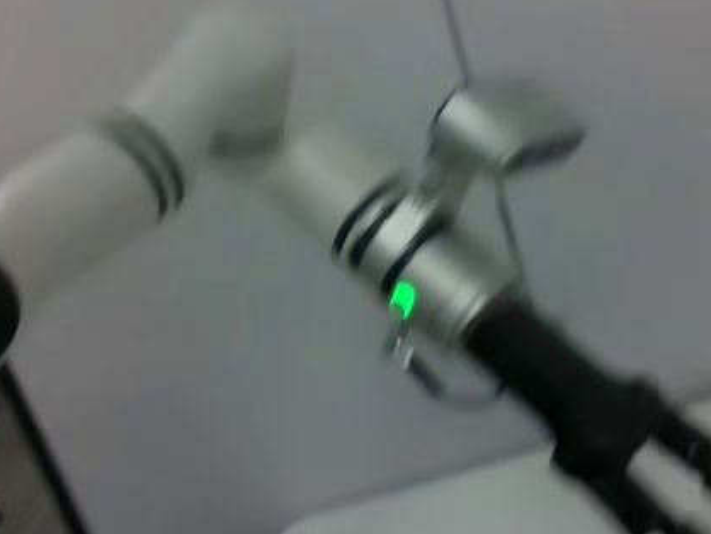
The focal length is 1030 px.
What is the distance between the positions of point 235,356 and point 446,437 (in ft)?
0.589

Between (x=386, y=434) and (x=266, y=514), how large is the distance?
0.118 metres

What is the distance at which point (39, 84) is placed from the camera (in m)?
0.715

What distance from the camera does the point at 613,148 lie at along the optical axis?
0.755 m

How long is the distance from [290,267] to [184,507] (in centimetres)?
21.8

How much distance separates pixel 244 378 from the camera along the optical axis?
78.6cm

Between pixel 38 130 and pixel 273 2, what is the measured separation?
0.184 m

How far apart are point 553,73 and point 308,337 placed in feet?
0.866

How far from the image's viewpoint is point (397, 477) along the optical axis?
0.819 meters

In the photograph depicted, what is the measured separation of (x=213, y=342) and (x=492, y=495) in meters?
0.235

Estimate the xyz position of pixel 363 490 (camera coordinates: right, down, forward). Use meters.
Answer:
(0.006, 0.179, 0.819)

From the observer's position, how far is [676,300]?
794mm

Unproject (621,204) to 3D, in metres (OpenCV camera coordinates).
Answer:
(0.200, -0.047, 0.768)

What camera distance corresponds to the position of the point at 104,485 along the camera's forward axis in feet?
2.663

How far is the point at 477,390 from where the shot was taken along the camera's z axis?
0.796 m

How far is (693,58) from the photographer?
74.2 centimetres

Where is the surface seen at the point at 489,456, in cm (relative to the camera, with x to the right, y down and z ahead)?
(10.5, 15.0, 80.4)

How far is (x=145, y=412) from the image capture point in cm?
79.3
